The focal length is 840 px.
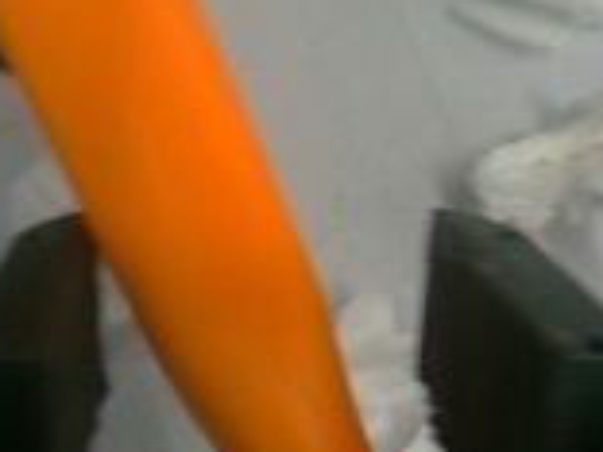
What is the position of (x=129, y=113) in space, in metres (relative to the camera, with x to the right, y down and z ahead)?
(-0.018, -0.011, 0.085)

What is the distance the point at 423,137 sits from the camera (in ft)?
0.687

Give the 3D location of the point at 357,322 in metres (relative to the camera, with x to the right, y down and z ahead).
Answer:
(0.012, 0.021, 0.188)

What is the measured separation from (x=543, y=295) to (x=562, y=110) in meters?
0.143

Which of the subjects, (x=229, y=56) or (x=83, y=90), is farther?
(x=229, y=56)

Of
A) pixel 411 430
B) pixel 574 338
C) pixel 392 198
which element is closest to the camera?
pixel 574 338

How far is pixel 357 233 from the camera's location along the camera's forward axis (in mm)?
200

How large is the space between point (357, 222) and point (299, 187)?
1.6 cm

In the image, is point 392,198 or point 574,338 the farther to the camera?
point 392,198

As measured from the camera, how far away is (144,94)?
0.084 meters

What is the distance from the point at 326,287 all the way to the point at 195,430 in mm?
44

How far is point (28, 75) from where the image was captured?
0.084 m

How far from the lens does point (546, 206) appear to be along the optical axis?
7.84 inches

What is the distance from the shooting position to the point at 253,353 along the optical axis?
8.9cm

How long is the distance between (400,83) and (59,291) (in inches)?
5.77

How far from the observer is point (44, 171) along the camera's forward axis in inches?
7.68

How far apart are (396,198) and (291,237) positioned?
0.114 m

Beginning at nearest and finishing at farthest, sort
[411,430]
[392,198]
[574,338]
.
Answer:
[574,338] < [411,430] < [392,198]

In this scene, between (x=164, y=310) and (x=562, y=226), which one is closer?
(x=164, y=310)

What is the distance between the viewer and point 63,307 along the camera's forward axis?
0.078 m

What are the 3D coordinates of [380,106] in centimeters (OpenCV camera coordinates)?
(1.9, -2.9, 21.1)

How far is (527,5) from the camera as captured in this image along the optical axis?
0.221m

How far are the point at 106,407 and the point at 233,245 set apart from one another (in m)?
0.106
